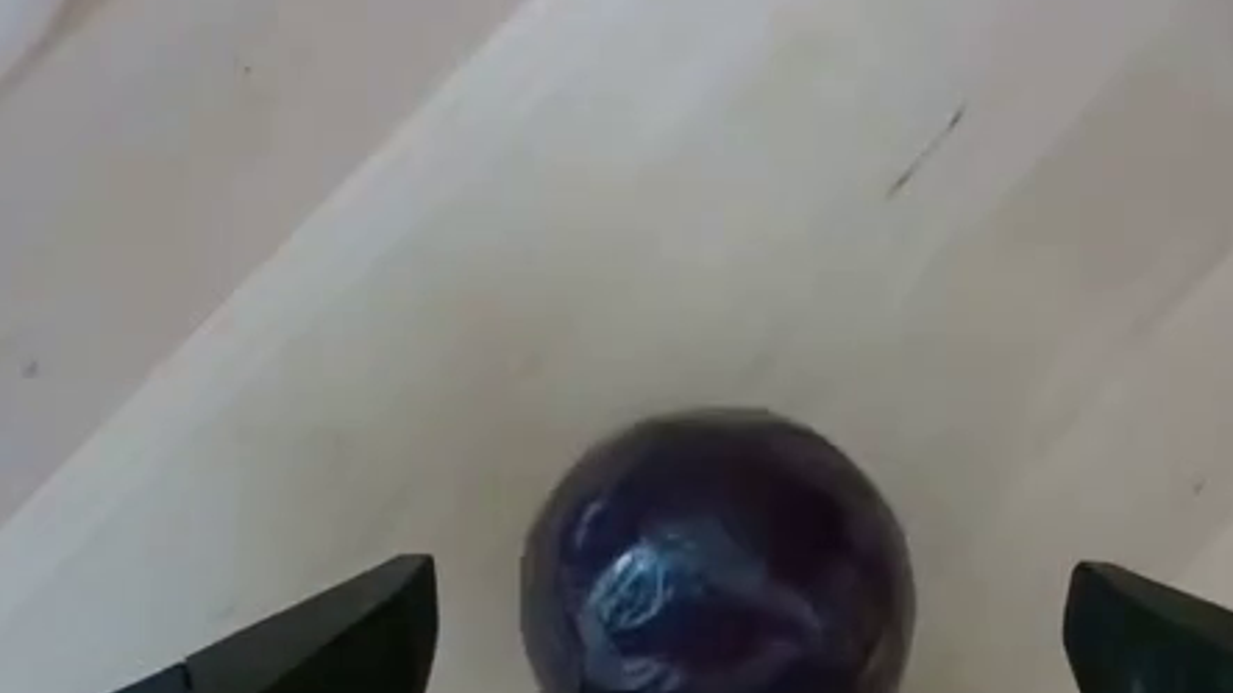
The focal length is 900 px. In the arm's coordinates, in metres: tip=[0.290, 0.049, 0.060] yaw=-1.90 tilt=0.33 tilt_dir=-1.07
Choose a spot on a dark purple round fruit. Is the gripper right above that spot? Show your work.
Dark purple round fruit: at (719, 577)
Going straight down, the gripper lands at: (679, 561)
Offset right in the picture ≈ 0.006 m
Offset up in the picture ≈ -0.002 m
Picture right, in the arm's axes = (cos(yaw), sin(yaw)) = (cos(-1.90), sin(-1.90)) = (-0.323, -0.946)
Picture up, in the arm's axes = (-sin(yaw), cos(yaw)) = (0.946, -0.323)
Move = offset right × picture right + offset up × picture up = 0.006 × (-0.323, -0.946) + (-0.002) × (0.946, -0.323) = (-0.004, -0.005) m
Goal = tip + move = (0.290, 0.049) + (-0.004, -0.005) = (0.286, 0.044) m
Distance to move = √((-0.004)² + (-0.005)²) = 0.006 m
Lined up (within 0.02 m)? 0.006 < 0.02, so yes
